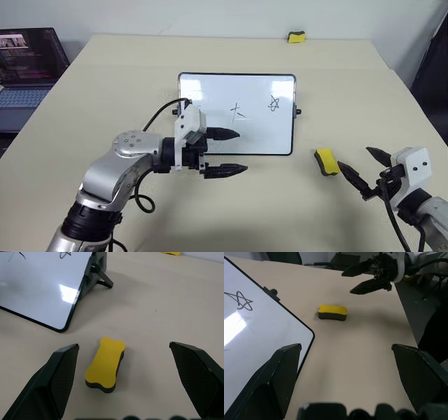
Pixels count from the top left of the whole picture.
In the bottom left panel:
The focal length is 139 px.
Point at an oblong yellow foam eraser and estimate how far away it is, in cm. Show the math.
Pixel: (105, 364)
Endpoints: (98, 388), (111, 339)
Size in the image = sqrt((111 - 98)^2 + (388 - 339)^2) = 51 px
Actual size ≈ 6.7 cm
Distance = focal length * actual size / size in the image = 139 * 6.7 / 51 = 18.3 cm
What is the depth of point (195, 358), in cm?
7.3
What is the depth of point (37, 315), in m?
0.210
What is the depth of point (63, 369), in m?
0.073
